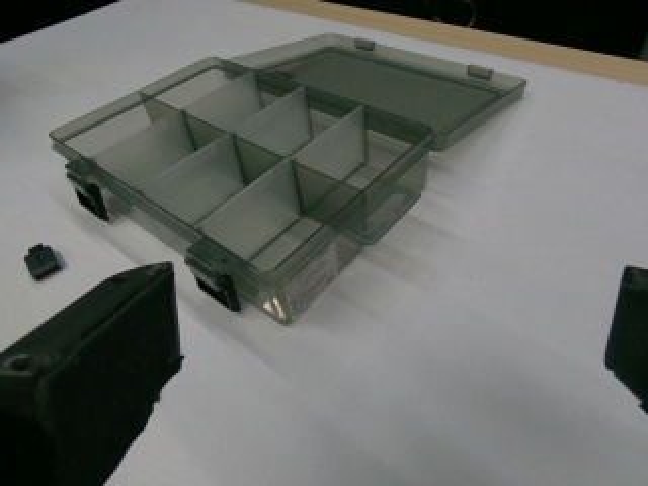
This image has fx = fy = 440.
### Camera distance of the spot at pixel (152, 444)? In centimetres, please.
17.9 centimetres

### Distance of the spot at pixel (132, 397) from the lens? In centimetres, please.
7.3 centimetres

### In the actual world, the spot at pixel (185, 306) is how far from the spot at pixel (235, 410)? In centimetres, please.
6.5 centimetres

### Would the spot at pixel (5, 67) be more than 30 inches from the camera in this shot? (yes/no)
no

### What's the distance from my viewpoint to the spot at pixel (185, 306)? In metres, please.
0.226 metres

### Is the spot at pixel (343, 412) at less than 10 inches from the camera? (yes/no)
yes

